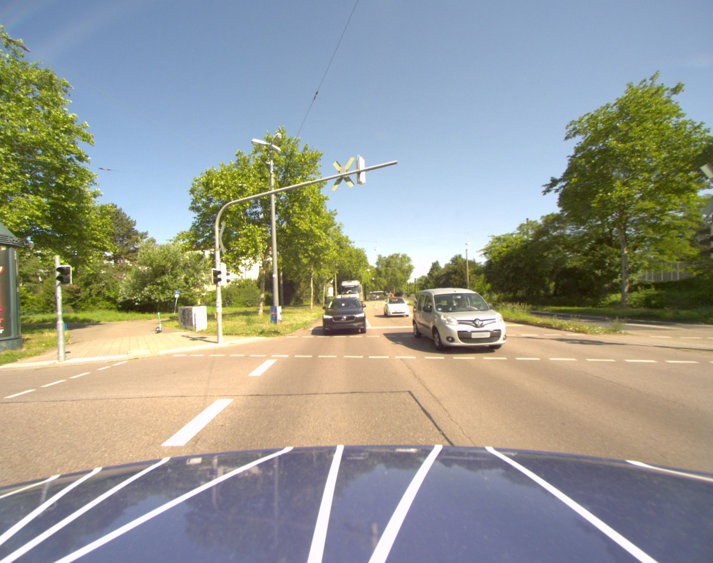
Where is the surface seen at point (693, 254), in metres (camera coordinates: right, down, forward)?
(26.14, -2.01, 24.40)

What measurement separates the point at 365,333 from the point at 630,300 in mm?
22513

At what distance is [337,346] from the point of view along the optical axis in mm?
10275

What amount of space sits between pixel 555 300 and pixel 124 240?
185ft

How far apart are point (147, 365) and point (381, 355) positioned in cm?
693

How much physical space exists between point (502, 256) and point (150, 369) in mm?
32836

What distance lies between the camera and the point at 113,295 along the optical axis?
1287 inches

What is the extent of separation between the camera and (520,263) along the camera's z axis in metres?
32.2

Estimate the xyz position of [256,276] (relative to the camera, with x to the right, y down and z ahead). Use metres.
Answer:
(-21.16, -1.01, 59.74)

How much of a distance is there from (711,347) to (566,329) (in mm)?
3470

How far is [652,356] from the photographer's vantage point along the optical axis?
7433 millimetres

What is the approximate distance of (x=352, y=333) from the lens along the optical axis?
13788 mm

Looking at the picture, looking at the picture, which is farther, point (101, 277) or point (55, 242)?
point (101, 277)

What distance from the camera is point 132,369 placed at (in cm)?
756

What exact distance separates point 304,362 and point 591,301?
29.2m

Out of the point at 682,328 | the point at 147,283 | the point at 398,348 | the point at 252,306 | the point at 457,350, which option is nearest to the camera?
the point at 457,350

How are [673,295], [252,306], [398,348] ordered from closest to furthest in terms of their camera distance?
[398,348]
[673,295]
[252,306]

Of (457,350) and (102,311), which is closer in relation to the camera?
(457,350)

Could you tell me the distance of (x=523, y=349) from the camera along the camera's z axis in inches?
343

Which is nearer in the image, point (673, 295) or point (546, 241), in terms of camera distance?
point (673, 295)

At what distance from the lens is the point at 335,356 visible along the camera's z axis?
881 centimetres

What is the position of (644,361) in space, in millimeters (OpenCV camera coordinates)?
(6517, 1854, 6891)

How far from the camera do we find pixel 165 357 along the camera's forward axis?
30.0 feet
